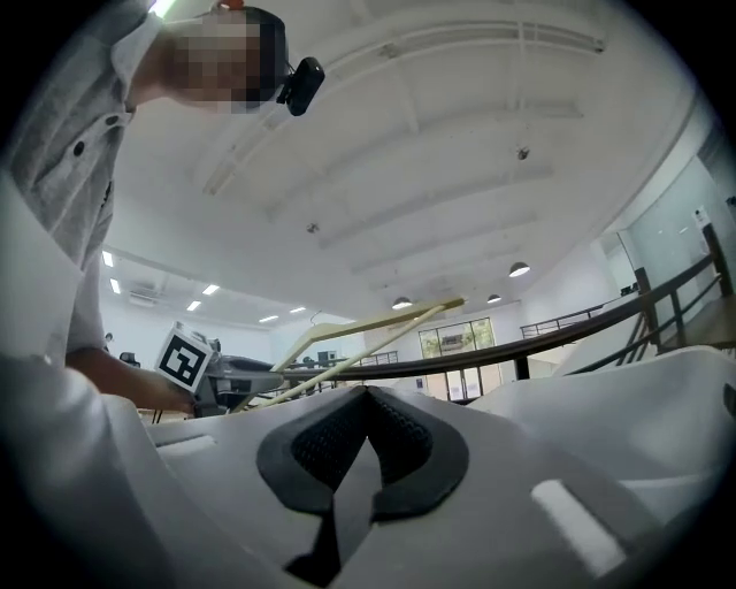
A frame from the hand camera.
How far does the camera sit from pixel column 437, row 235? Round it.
409 centimetres
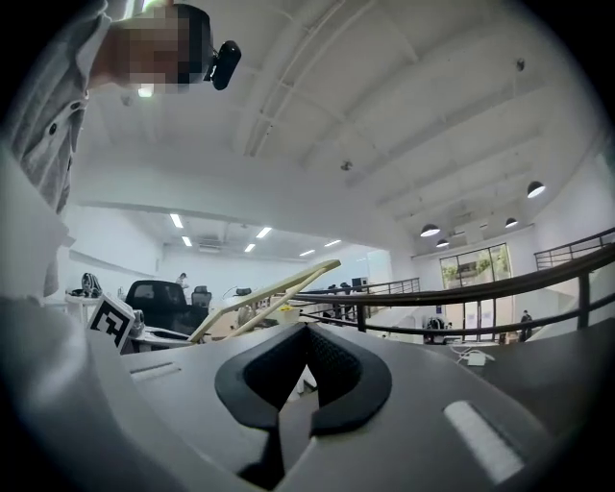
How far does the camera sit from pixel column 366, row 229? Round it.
415 centimetres
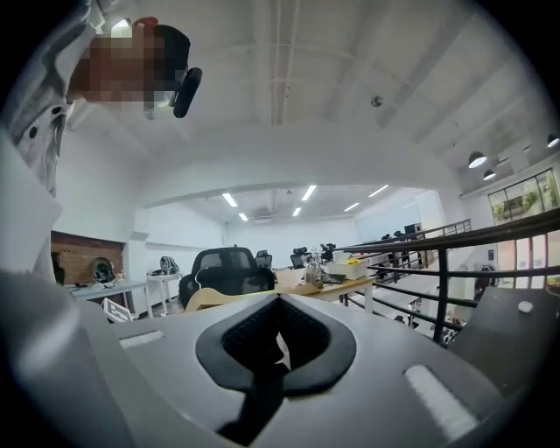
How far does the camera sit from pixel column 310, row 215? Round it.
549 centimetres
